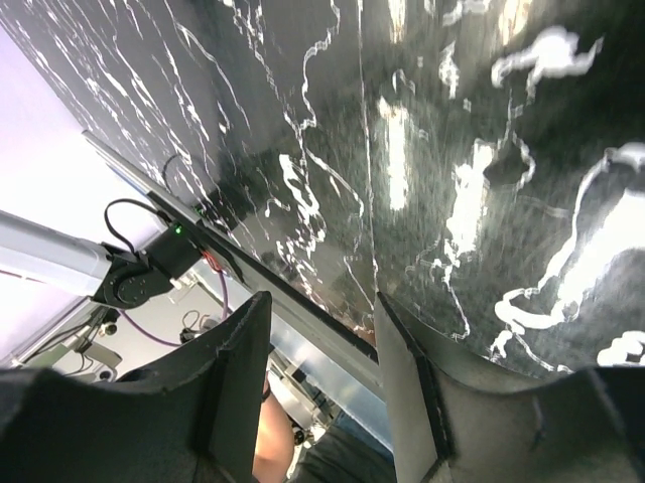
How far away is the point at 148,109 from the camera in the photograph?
0.32 m

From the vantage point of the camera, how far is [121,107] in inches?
14.60

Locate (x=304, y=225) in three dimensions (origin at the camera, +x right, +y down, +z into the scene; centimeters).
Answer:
(-1.4, -1.3, 26.0)

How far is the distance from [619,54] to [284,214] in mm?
212

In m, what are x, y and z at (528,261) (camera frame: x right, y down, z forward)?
(0.070, 0.005, 0.136)

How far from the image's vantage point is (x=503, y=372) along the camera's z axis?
0.07 m

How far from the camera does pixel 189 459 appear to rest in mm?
65

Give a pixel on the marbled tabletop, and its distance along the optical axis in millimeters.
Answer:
(454, 151), 125 millimeters

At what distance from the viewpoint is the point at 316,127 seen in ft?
0.55

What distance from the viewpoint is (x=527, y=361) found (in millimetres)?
185

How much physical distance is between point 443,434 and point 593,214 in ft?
0.26

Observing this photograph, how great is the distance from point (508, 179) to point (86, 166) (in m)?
0.78

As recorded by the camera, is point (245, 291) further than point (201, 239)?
Yes

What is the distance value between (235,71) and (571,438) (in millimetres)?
188

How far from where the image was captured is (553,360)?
0.17 meters

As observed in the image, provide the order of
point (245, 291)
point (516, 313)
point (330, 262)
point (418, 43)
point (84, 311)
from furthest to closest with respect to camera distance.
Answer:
point (84, 311), point (245, 291), point (330, 262), point (516, 313), point (418, 43)

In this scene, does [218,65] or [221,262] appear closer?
[218,65]

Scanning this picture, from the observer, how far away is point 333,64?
0.442 feet
